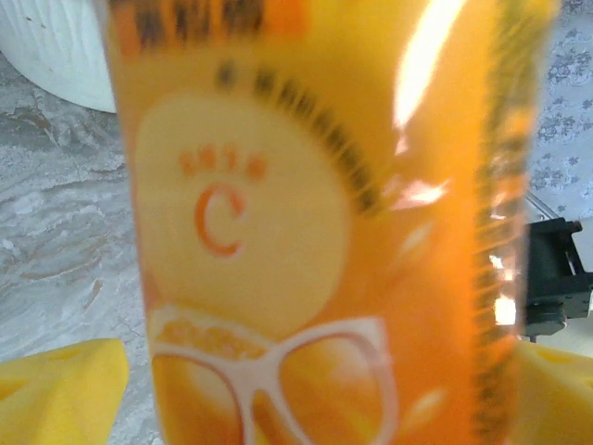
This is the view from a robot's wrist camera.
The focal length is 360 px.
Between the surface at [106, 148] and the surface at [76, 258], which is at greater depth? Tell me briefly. Farther: the surface at [106, 148]
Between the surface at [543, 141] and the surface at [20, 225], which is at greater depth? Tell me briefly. Farther: the surface at [543, 141]
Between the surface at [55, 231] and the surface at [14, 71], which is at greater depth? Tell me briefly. Farther: the surface at [14, 71]
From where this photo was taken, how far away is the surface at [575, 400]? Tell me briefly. Roughly 2.5 in.
